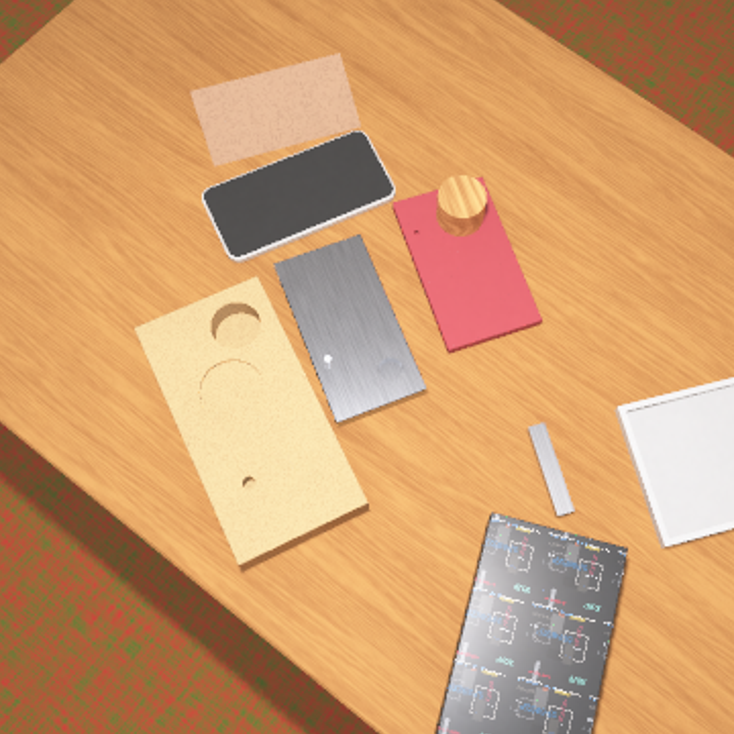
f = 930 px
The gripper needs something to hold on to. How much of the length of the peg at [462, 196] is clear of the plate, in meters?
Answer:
0.030
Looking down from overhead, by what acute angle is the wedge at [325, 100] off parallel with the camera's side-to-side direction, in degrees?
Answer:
18
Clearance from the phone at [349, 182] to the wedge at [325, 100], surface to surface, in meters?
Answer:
0.006
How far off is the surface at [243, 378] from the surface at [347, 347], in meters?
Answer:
0.083
